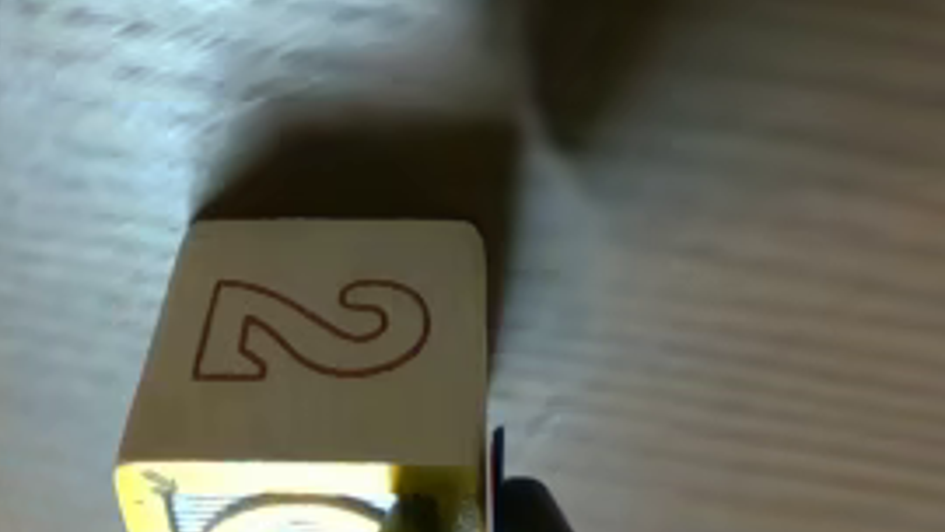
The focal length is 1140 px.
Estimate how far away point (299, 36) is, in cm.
10.2
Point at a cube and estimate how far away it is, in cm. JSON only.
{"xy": [313, 393], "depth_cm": 9.9}
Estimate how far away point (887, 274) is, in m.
0.116
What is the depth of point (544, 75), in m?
0.103
